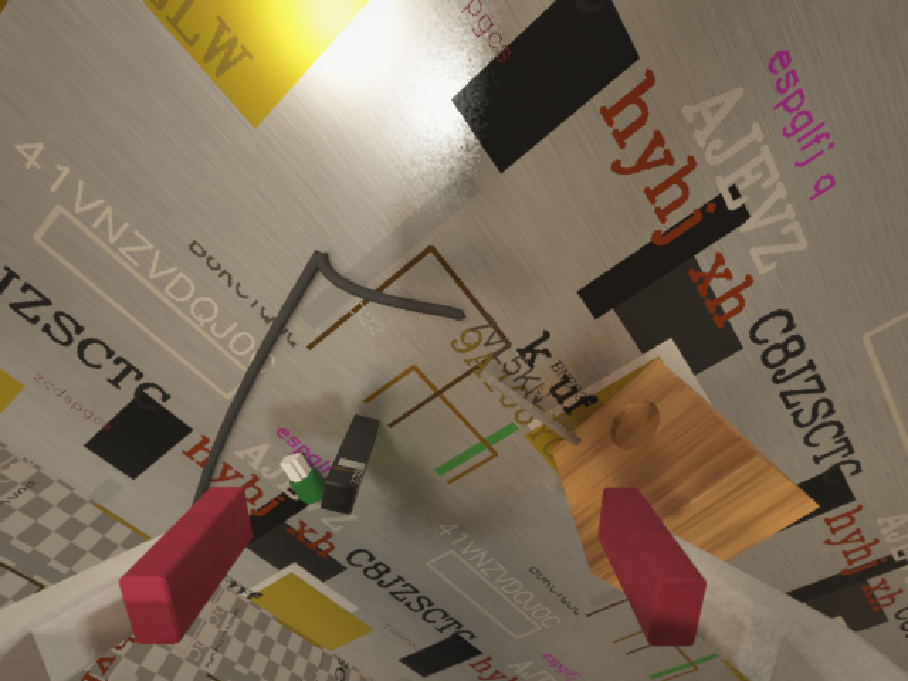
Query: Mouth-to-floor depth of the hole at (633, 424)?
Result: Approx. 4 millimeters.
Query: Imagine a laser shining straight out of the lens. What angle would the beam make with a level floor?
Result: Approx. 66 degrees.
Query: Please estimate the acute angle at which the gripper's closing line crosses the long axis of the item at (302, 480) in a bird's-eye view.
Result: Approx. 71 degrees.
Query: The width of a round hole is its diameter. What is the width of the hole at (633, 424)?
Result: Approx. 29 millimeters.
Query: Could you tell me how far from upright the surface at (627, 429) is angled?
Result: Approx. 0 degrees.
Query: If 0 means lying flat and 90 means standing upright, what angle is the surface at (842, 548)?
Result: Approx. 0 degrees.
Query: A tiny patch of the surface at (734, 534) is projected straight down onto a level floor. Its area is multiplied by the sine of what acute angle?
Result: Approx. 90 degrees.
